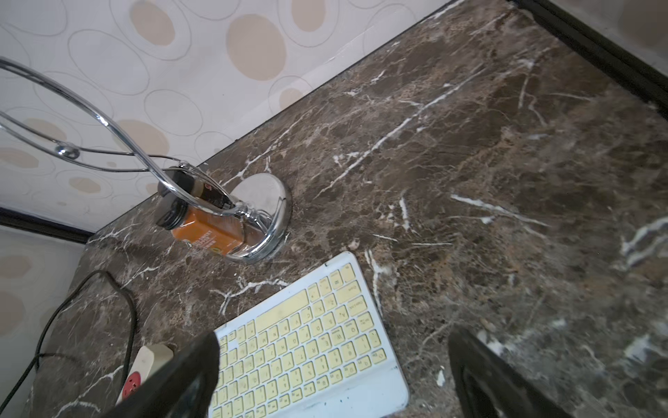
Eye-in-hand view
Let me know the depth of the spot at (282, 331). I need it in centimetres.
28 cm.
please estimate depth for the spot at (519, 350)
I need it in centimetres.
19 cm.
Tell me the distance from the camera to the spot at (477, 53). I need it in centimetres.
32 cm.
Next: the spot at (196, 151) or the spot at (365, 186), which is closer to the camera?
The spot at (365, 186).
